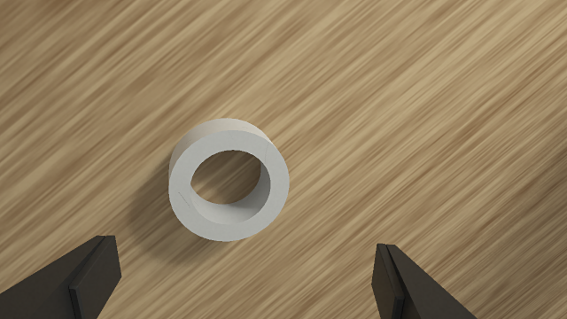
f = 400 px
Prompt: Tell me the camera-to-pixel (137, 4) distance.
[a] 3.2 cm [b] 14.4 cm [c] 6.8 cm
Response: b

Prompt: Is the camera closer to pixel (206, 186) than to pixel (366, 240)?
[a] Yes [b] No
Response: a

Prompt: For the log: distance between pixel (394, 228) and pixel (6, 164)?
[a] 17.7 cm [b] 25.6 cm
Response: a

